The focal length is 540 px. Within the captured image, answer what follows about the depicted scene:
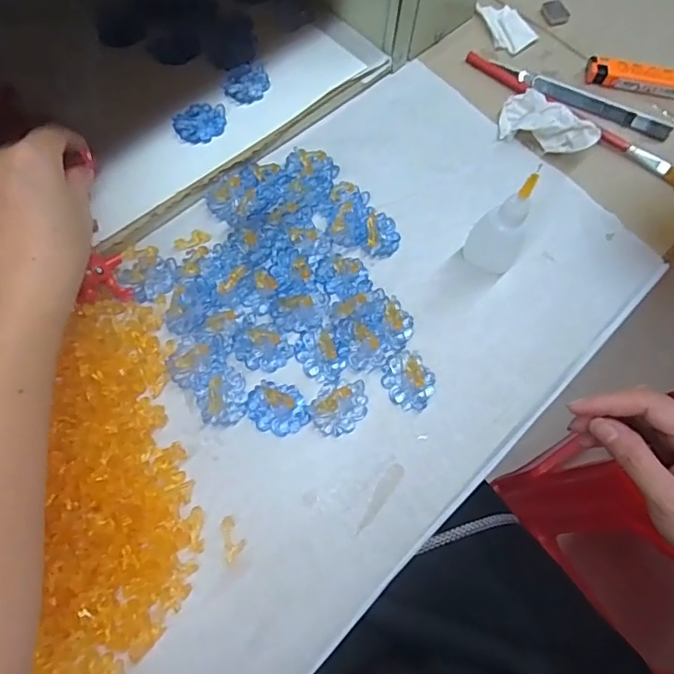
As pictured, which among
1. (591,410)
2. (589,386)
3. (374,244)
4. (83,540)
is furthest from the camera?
(589,386)

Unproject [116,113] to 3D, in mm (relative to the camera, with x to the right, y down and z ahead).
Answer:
(-153, -155, 374)

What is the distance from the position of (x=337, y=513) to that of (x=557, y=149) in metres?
0.312

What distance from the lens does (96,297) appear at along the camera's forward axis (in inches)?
13.44

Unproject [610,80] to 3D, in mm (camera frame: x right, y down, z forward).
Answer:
(226, -211, 443)

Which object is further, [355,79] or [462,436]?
[355,79]

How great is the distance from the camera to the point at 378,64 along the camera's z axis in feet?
1.376

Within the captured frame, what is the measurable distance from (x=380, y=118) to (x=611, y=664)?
1.399 ft

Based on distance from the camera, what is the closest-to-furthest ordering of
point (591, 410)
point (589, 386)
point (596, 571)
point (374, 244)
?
point (591, 410), point (374, 244), point (596, 571), point (589, 386)

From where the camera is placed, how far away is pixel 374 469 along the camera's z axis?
1.041 ft

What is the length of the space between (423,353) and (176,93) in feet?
0.848

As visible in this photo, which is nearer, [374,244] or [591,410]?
[591,410]

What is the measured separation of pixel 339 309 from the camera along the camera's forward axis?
347 millimetres

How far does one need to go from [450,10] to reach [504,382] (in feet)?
1.040

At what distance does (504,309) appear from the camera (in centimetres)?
36.4

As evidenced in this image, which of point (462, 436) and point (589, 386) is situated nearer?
point (462, 436)

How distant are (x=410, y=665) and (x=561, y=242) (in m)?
0.313

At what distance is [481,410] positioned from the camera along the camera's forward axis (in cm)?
33.0

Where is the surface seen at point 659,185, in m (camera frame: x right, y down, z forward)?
(0.245, -0.115, 0.409)

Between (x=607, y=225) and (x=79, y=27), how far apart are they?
41.5 cm

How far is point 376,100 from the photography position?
0.431 meters

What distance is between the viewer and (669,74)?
1.455 feet

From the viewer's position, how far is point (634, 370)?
1391 mm
